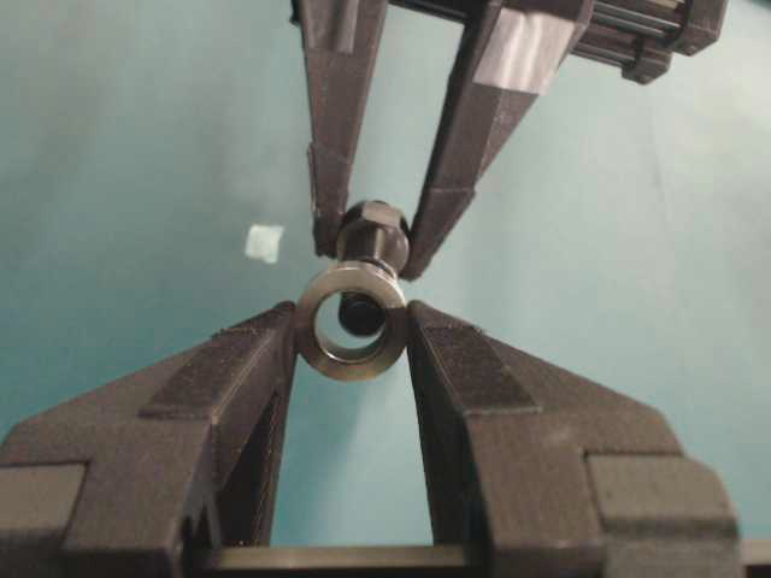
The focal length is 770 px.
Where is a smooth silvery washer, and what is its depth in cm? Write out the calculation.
Position in the image: (346, 364)
Endpoints: (351, 261), (351, 379)
Size in the image = 379 - 261 = 118 px
Physical size ≈ 2.2 cm
Distance = focal length * physical size / size in the image = 770 * 2.2 / 118 = 14.4 cm
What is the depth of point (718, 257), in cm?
31.6
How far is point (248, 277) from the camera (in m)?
0.236
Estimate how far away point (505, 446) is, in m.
0.065
